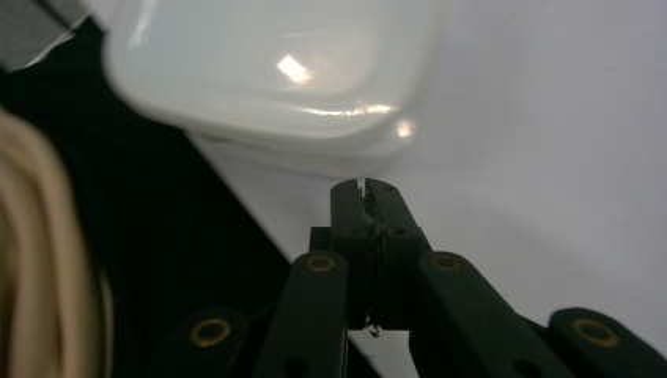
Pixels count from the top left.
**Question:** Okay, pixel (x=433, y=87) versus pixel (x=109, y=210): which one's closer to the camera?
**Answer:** pixel (x=433, y=87)

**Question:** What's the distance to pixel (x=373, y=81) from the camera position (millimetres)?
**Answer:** 173 mm

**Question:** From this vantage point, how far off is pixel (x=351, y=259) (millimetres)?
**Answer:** 80 mm

